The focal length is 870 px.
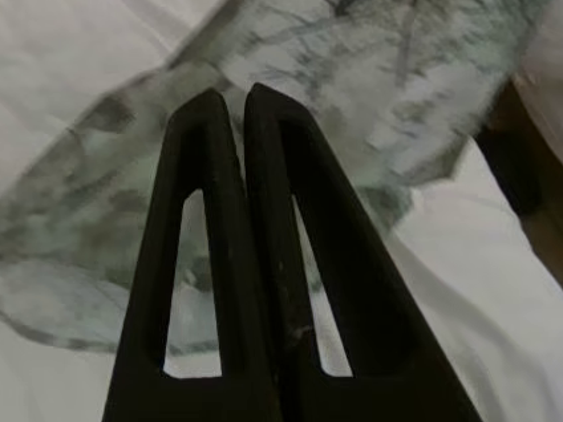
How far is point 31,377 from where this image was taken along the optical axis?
2.086ft

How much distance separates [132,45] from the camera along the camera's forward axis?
797 mm

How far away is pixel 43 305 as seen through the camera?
0.658 meters

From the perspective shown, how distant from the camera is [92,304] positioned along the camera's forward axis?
67.2cm

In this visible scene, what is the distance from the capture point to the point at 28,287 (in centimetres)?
65.7

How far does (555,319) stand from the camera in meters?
0.896

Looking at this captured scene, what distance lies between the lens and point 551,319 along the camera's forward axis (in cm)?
89.4

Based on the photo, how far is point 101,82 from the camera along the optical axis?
760 millimetres

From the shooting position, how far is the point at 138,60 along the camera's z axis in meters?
0.791
